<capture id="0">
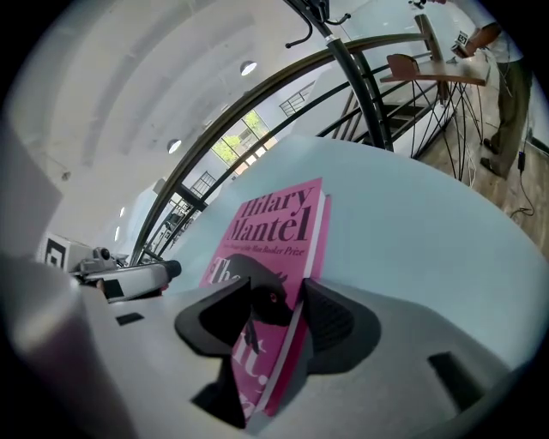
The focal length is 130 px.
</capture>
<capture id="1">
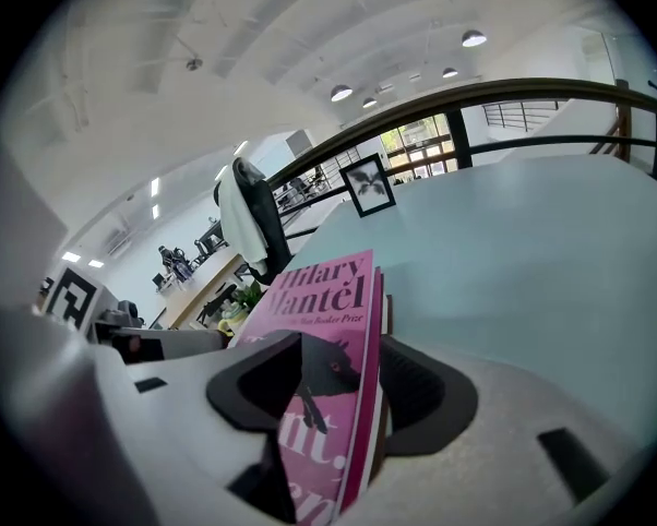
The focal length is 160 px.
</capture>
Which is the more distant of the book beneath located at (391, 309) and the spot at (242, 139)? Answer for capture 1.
the spot at (242, 139)
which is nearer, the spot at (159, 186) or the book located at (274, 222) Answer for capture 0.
the book located at (274, 222)
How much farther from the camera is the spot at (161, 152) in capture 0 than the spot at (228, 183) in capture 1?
335.9 cm
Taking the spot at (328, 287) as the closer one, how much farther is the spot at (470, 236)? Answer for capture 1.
approx. 6.9 cm
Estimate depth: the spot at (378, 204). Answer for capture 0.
approx. 11.1 cm
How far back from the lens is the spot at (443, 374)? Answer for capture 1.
approx. 4.6 cm
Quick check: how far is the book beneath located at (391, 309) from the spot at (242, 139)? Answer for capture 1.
approx. 398.8 cm
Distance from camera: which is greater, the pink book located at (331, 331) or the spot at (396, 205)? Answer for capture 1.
the spot at (396, 205)
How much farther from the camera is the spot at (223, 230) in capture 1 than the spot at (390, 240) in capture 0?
65.6 cm
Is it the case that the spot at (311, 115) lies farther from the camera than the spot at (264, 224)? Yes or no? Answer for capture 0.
yes
